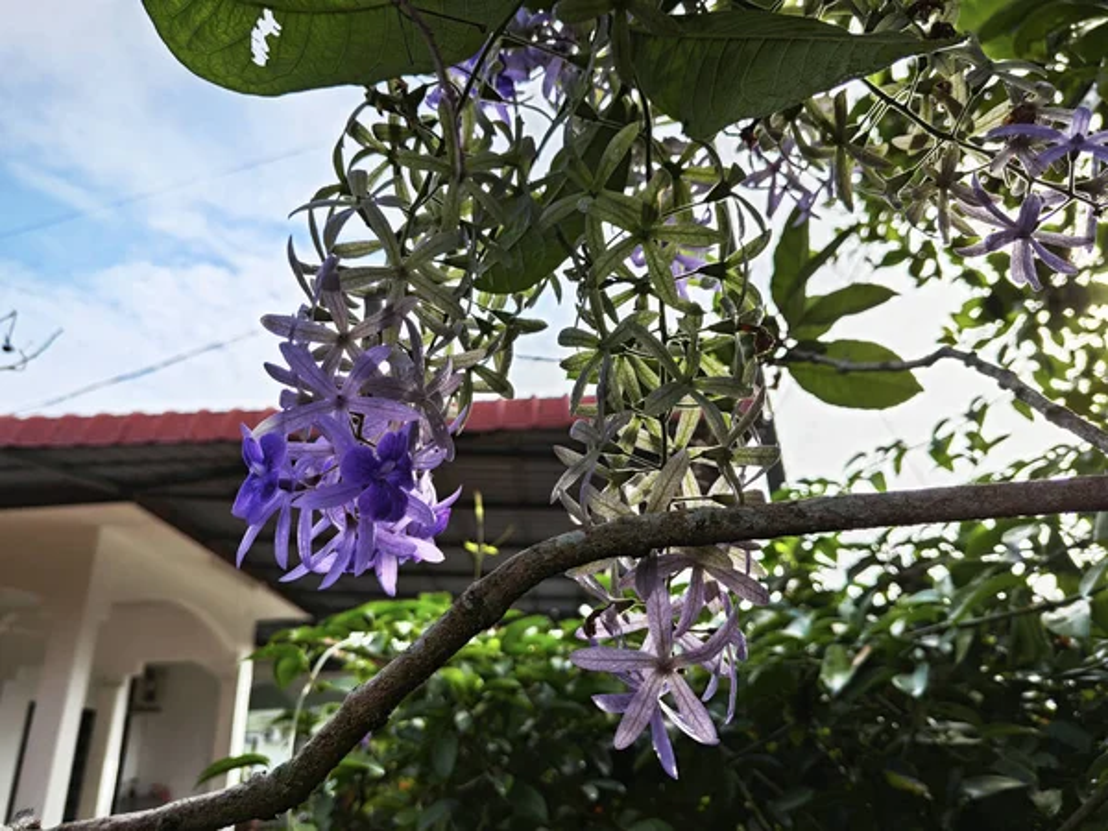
How much does the star-shaped flower at [1020, 237] measure along its longest side? 0.043m
